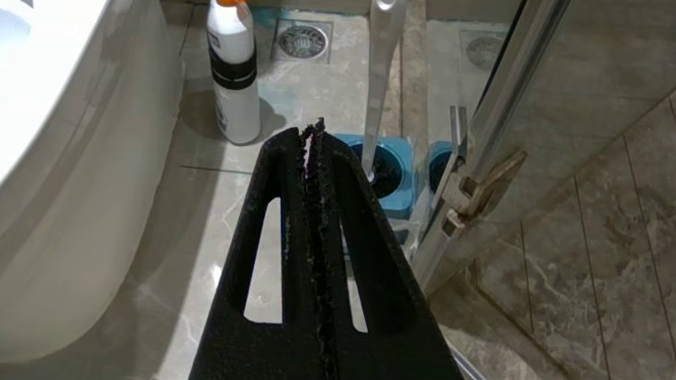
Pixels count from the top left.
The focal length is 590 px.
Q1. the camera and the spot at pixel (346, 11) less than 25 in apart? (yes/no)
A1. no

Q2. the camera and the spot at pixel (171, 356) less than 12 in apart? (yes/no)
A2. no

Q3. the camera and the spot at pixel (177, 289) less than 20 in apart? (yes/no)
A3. no

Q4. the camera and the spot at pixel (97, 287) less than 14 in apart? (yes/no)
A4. no

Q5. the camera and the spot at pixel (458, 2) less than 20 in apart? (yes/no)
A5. no

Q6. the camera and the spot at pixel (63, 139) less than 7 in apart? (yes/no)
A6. no

